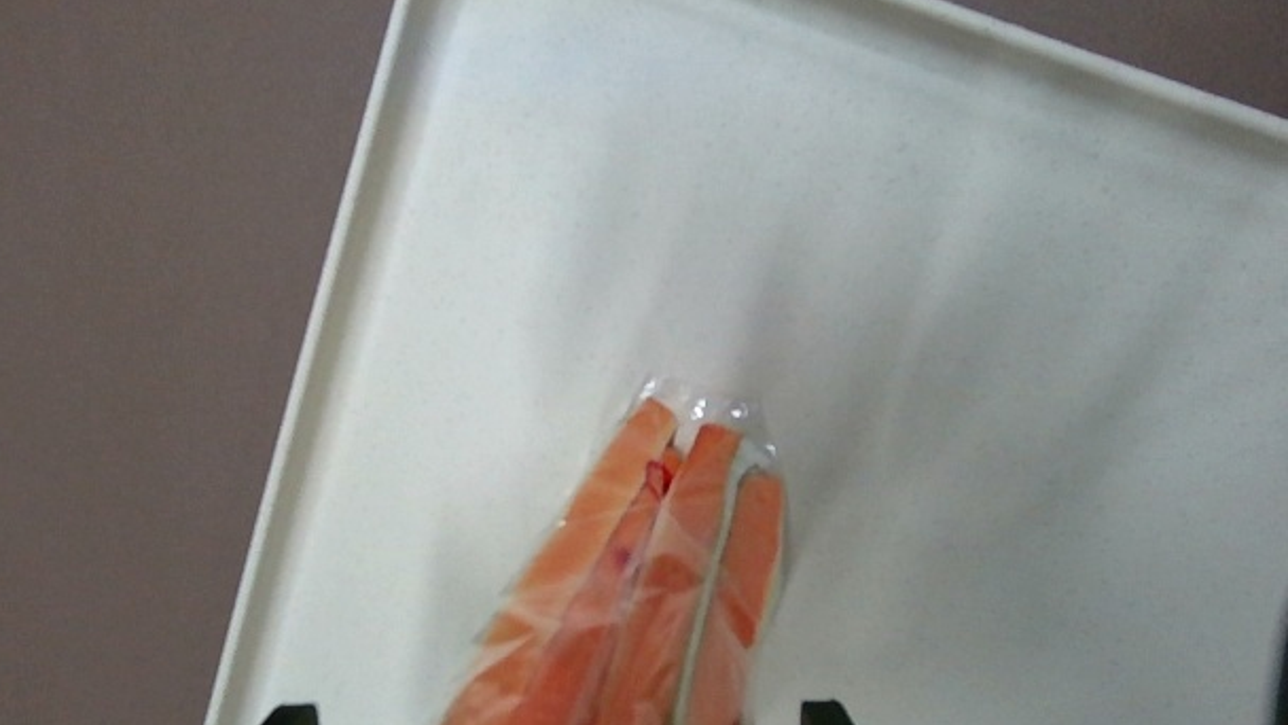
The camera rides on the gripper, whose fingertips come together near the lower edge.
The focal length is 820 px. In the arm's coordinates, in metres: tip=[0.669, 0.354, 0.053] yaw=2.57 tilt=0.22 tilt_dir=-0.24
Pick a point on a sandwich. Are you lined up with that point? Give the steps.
Sandwich: pixel (621, 717)
Going straight down, the gripper lands at: (568, 709)
Offset right in the picture: about 0.016 m
Offset up in the picture: about 0.014 m
Picture right, in the arm's axes = (cos(yaw), sin(yaw)) = (cos(2.57), sin(2.57)) = (-0.841, 0.541)
Picture up, in the arm's axes = (-sin(yaw), cos(yaw)) = (-0.541, -0.841)
Move = offset right * picture right + offset up * picture up = 0.016 * (-0.841, 0.541) + 0.014 * (-0.541, -0.841) = (-0.021, -0.003) m
New position = tip + move = (0.669, 0.354) + (-0.021, -0.003) = (0.648, 0.351) m
Distance to move = sqrt((-0.021)^2 + (-0.003)^2) = 0.021 m
Lined up (within 0.02 m)? 0.021 >= 0.02, so no
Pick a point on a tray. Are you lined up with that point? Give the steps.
Tray: pixel (992, 342)
Going straight down, the gripper lands at: (568, 709)
Offset right in the picture: about 0.084 m
Offset up in the picture: about 0.064 m
Picture right, in the arm's axes = (cos(yaw), sin(yaw)) = (cos(2.57), sin(2.57)) = (-0.841, 0.541)
Picture up, in the arm's axes = (-sin(yaw), cos(yaw)) = (-0.541, -0.841)
Move = offset right * picture right + offset up * picture up = 0.084 * (-0.841, 0.541) + 0.064 * (-0.541, -0.841) = (-0.105, -0.008) m
New position = tip + move = (0.669, 0.354) + (-0.105, -0.008) = (0.564, 0.346) m
Distance to move = sqrt((-0.105)^2 + (-0.008)^2) = 0.105 m
Lined up (within 0.02 m)? 0.105 >= 0.02, so no
